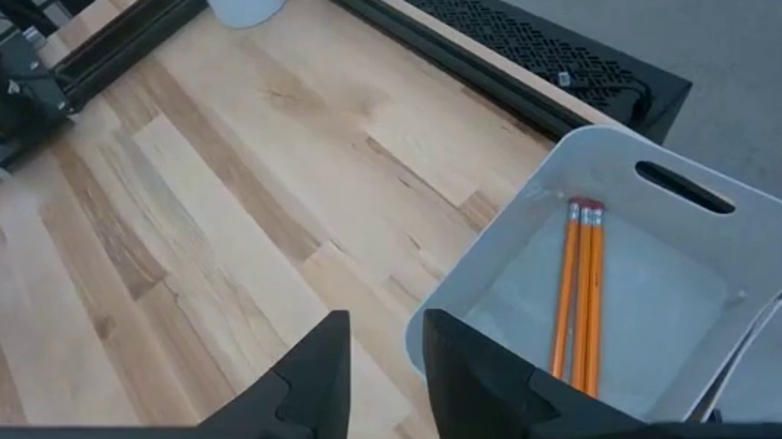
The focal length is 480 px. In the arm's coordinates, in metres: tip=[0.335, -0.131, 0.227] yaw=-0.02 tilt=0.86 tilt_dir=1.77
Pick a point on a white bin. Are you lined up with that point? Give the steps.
White bin: at (702, 264)
Going straight down, the gripper lands at: (448, 430)
Offset right in the image: about 0.177 m
Offset up in the image: about 0.098 m
Image right, in the arm's axes = (cos(yaw), sin(yaw)) = (cos(-0.02), sin(-0.02)) = (1.000, -0.020)
Image up, in the arm's axes = (-sin(yaw), cos(yaw)) = (0.020, 1.000)
Move = offset right * image right + offset up * image up = 0.177 * (1.000, -0.020) + 0.098 * (0.020, 1.000) = (0.179, 0.094) m
Target = tip + move = (0.335, -0.131) + (0.179, 0.094) = (0.514, -0.037) m
Length of the move = sqrt(0.179^2 + 0.094^2) = 0.202 m
Lined up (within 0.02 m)? 0.202 >= 0.02, so no
